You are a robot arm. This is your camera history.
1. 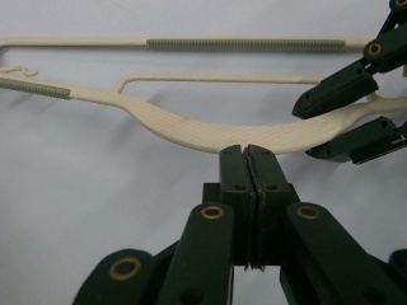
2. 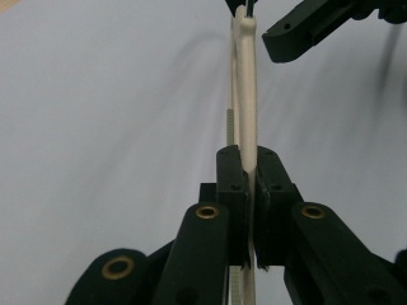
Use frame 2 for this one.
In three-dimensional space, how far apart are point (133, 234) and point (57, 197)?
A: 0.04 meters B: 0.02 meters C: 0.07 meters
C
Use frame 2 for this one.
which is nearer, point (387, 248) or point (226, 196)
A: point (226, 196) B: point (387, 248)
A
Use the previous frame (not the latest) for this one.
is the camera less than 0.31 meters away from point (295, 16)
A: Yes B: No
A
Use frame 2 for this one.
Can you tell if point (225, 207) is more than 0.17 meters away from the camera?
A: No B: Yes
A
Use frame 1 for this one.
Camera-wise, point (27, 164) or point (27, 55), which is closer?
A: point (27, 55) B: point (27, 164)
B
